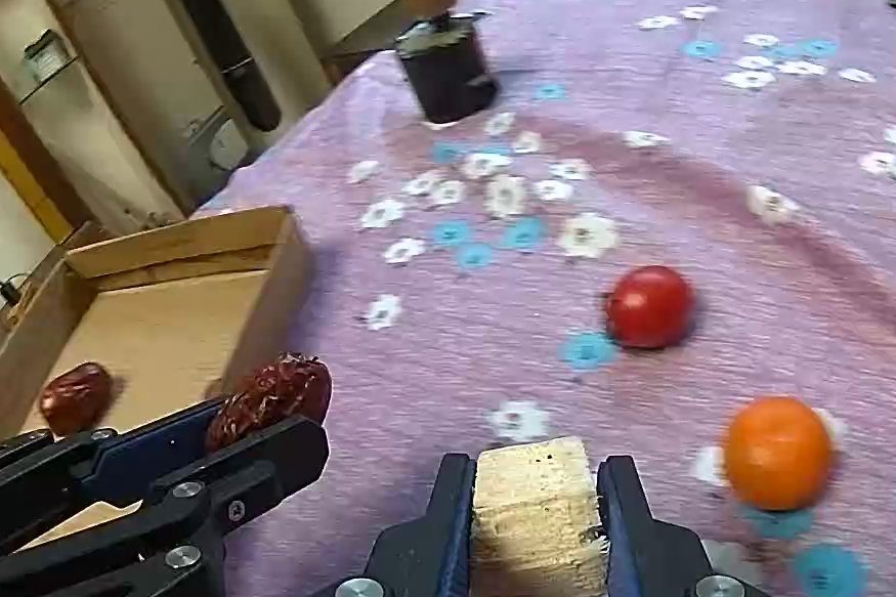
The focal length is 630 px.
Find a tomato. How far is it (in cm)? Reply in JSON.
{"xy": [650, 305], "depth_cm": 21.8}
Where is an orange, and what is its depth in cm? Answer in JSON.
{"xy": [780, 452], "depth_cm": 16.6}
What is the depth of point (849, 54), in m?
0.333
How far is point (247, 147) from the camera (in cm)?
215.9
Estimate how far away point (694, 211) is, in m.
0.273
